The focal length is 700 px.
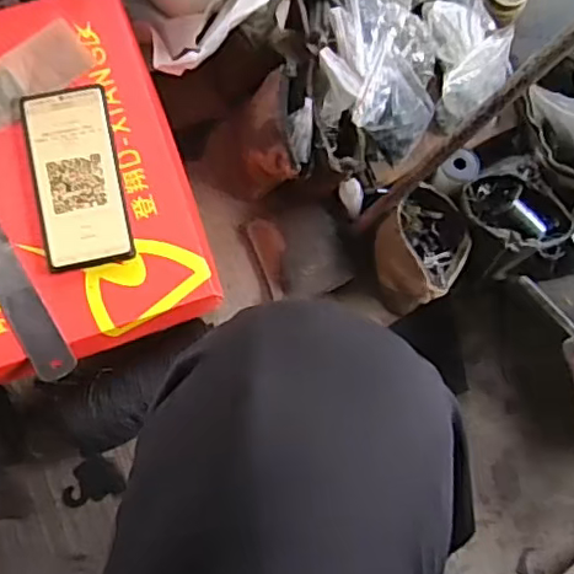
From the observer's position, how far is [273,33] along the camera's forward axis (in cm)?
65.2

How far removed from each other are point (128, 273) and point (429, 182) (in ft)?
1.007

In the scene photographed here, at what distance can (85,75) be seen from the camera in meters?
0.621

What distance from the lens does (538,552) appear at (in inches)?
26.78

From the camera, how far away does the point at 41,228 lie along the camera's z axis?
1.969 ft

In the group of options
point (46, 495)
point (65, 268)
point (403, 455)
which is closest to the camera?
point (403, 455)

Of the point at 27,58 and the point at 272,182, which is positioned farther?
the point at 272,182

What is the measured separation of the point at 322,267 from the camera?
70.9cm

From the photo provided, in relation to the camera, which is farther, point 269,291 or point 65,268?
point 269,291

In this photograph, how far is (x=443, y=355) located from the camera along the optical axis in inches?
28.01

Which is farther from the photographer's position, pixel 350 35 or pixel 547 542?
pixel 547 542

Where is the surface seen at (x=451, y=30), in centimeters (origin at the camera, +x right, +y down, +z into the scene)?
(14.9, -23.3, 63.2)

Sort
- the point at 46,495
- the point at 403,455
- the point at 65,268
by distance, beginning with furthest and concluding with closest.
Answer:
the point at 46,495 → the point at 65,268 → the point at 403,455

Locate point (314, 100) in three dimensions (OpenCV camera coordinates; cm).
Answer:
(2.4, -16.8, 63.1)

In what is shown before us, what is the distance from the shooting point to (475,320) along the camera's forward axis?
2.333 ft

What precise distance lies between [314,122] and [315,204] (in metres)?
0.095

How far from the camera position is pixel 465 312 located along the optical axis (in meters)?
0.711

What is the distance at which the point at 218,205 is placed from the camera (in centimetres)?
73.9

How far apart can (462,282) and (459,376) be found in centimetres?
9.7

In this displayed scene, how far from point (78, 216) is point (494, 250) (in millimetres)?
395

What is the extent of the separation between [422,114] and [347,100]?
0.239ft

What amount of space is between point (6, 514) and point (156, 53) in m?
0.461

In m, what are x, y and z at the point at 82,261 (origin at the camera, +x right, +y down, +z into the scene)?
(-0.173, -0.022, 0.597)
